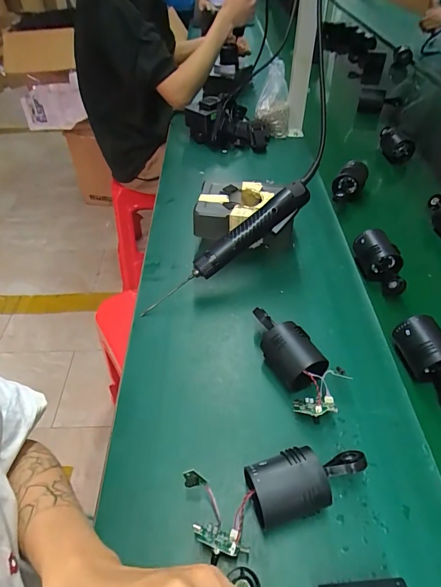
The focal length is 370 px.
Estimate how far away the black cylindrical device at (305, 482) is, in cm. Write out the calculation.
Edge pixels: (251, 499), (365, 458)
Actual size across the view: about 11.4 cm
Size in pixels = sqrt((365 - 251)^2 + (499 - 458)^2) = 121 px
Distance from the camera = focal length * actual size / size in pixels = 370 * 11.4 / 121 = 34.9 cm
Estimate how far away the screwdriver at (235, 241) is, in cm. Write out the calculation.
Edge pixels: (142, 316), (303, 184)
Actual size across the view: about 30.2 cm
Size in pixels = sqrt((303 - 142)^2 + (316 - 184)^2) = 208 px
Distance from the camera = focal length * actual size / size in pixels = 370 * 30.2 / 208 = 53.7 cm
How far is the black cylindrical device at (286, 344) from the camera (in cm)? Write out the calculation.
Edge pixels: (253, 310), (310, 384)
Actual size across the view: about 11.5 cm
Size in pixels = sqrt((310 - 253)^2 + (384 - 310)^2) = 93 px
Distance from the camera = focal length * actual size / size in pixels = 370 * 11.5 / 93 = 45.8 cm
